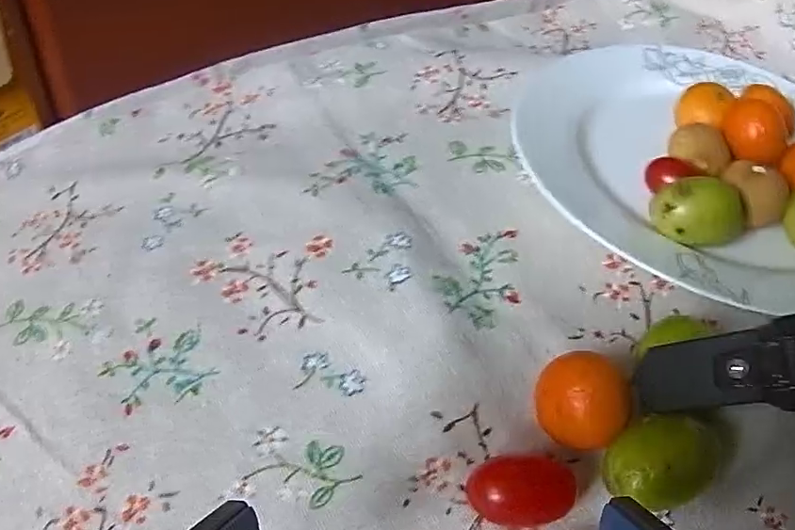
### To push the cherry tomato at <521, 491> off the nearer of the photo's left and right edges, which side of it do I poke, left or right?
Left

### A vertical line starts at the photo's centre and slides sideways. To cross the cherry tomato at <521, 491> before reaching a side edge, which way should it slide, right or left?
Right

